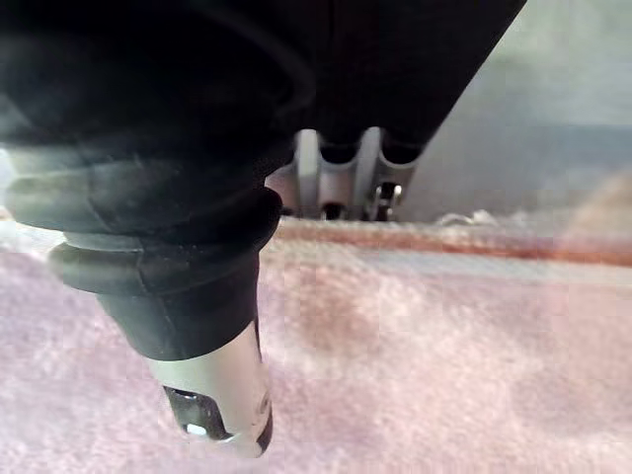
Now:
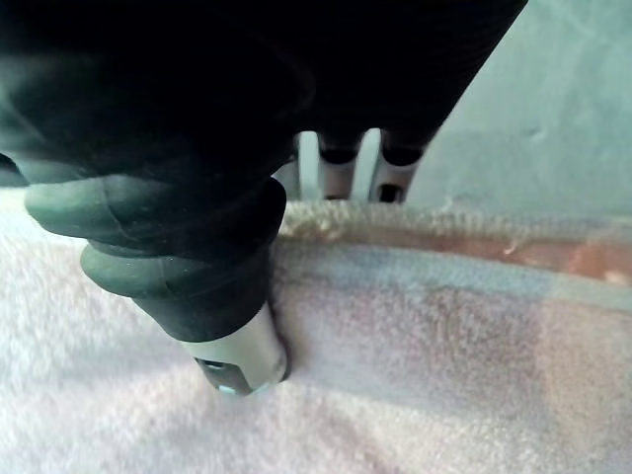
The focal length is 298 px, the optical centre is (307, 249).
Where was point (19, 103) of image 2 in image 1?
on the gripper
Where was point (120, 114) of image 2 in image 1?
on the gripper
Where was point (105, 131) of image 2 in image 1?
on the gripper
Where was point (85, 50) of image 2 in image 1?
on the gripper
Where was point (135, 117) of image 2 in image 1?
on the gripper
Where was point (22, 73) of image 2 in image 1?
on the gripper
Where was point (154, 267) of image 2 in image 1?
moved
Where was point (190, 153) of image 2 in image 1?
on the gripper
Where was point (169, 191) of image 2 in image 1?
on the gripper
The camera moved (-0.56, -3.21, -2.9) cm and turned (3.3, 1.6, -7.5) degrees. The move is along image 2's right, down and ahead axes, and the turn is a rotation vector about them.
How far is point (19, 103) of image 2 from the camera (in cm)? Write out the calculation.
Match in image 1: it moves with the camera, so can't triangulate
Estimated depth ≈ 3.5 cm
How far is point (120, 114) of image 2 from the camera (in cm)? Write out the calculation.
Match in image 1: it moves with the camera, so can't triangulate
Estimated depth ≈ 4.0 cm
